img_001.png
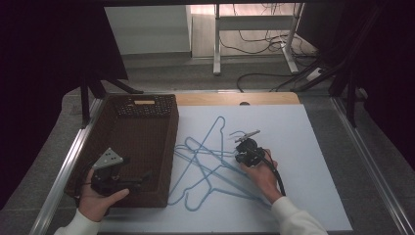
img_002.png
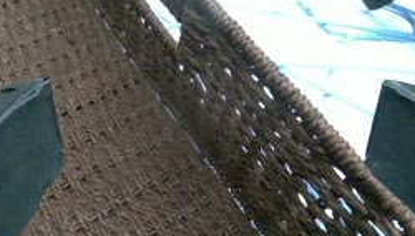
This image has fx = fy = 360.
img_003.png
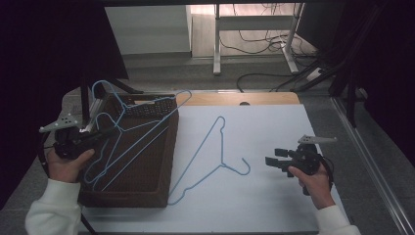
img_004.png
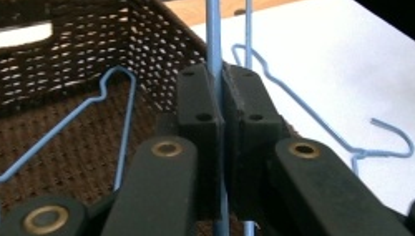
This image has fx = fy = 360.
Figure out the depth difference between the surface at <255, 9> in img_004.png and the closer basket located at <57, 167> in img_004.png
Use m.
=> That's about 0.347 meters.
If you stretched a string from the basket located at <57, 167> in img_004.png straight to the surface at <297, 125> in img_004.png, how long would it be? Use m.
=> Looks like 0.274 meters.
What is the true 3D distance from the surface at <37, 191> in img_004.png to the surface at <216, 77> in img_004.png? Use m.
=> They're about 0.236 meters apart.
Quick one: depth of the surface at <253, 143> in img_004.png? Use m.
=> Somewhere near 0.089 meters.
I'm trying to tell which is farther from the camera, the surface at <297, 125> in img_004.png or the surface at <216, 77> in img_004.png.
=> The surface at <297, 125> in img_004.png, by depth.
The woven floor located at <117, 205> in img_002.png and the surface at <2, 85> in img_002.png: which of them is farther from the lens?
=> The surface at <2, 85> in img_002.png is more distant.
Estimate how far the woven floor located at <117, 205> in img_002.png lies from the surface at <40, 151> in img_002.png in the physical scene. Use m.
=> approx 0.151 meters
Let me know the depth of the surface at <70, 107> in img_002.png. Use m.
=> 0.261 meters, roughly.
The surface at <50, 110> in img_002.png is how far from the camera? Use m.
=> Roughly 0.088 meters.
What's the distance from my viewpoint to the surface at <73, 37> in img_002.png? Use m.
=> Estimated at 0.298 meters.
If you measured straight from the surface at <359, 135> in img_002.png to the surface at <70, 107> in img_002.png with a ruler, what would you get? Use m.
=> My estimate is 0.223 meters.
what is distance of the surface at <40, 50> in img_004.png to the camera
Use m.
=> 0.338 meters from the camera.
